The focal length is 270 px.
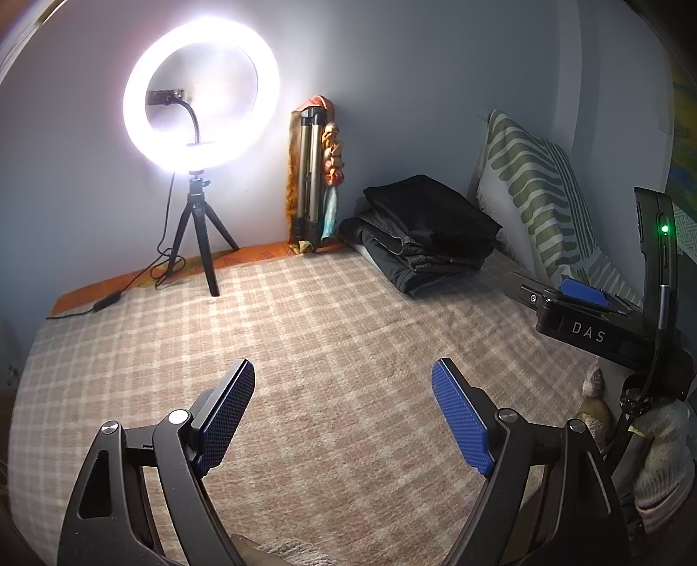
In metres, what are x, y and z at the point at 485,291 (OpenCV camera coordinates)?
(0.296, 0.005, 0.501)

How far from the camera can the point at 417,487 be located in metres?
0.21

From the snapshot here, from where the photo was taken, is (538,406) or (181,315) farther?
(181,315)

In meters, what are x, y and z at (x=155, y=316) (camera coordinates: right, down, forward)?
(-0.307, 0.046, 0.361)

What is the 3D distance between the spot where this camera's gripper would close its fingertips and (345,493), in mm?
174

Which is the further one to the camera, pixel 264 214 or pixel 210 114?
pixel 264 214

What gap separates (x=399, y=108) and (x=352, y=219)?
11.77 inches

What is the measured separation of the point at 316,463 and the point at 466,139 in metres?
0.84

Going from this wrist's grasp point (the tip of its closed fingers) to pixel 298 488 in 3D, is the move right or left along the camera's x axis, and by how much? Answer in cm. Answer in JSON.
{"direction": "left", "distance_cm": 4.2}

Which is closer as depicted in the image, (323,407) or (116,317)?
(323,407)

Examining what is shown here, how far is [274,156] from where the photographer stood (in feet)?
1.57

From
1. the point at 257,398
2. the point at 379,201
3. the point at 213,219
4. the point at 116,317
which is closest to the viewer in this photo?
the point at 257,398

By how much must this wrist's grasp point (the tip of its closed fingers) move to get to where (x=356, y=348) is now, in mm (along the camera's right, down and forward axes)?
(19, 46, 226)

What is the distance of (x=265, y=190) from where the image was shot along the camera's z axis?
1.694 feet

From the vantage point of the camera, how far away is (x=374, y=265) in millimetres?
531

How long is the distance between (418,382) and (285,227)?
0.43m

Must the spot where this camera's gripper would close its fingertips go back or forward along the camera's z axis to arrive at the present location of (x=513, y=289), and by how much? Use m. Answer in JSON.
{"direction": "forward", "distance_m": 0.033}

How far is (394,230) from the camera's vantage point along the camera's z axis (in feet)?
1.61

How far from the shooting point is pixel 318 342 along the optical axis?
1.176ft

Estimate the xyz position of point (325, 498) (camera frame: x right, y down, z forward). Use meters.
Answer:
(-0.016, 0.197, 0.195)

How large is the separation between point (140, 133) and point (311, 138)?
0.31 m

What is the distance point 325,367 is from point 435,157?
0.62 meters

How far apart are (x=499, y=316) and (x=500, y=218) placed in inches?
14.87

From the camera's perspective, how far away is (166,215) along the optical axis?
0.45m

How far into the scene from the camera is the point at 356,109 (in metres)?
0.48

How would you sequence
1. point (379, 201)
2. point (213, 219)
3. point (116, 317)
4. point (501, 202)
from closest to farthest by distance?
point (116, 317) < point (213, 219) < point (379, 201) < point (501, 202)

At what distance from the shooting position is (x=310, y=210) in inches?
20.18
